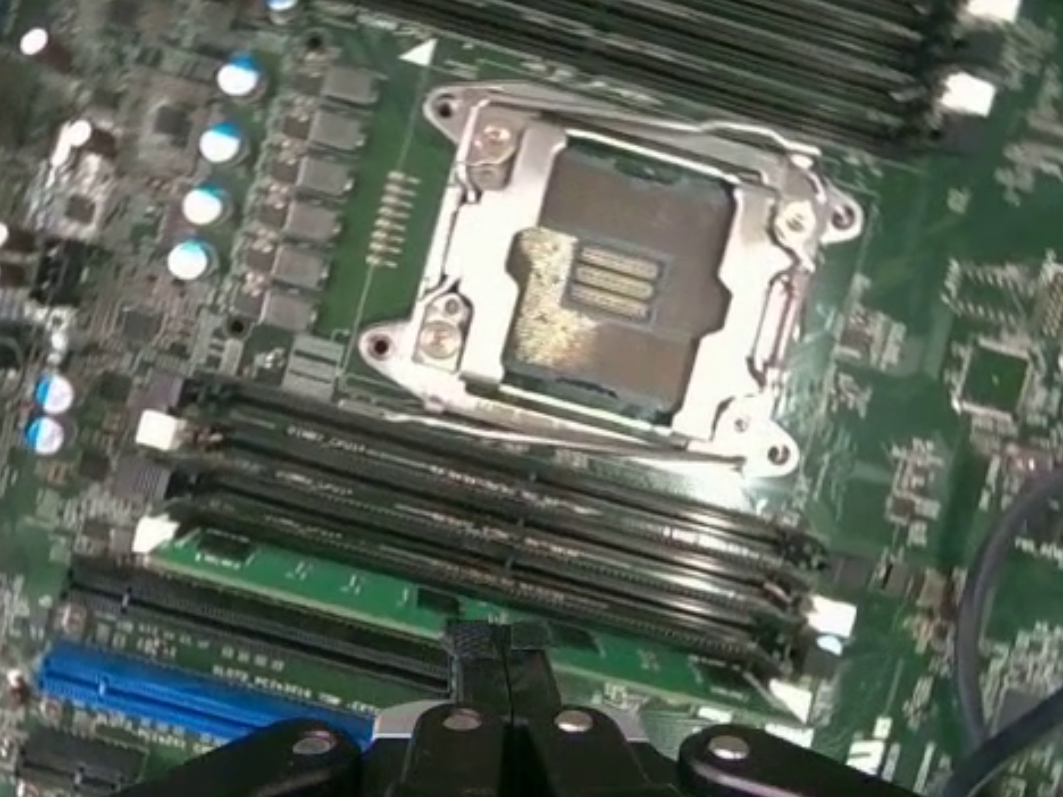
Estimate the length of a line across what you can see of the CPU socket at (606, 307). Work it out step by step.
True span ≈ 7.6 cm
Edge pixels: (582, 448), (641, 115)
Span in the image = √((641 - 582)² + (448 - 115)²) = 338 px
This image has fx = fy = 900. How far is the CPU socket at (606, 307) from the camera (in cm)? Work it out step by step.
Depth = focal length · true span / span in the image = 900 · 7.6 / 338 = 20.2 cm
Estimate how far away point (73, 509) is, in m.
0.203
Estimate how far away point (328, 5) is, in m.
0.202
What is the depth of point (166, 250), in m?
0.202
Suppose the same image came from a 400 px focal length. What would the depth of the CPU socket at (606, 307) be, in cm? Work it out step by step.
Depth = focal length · true span / span in the image = 400 · 7.6 / 338 = 9.0 cm
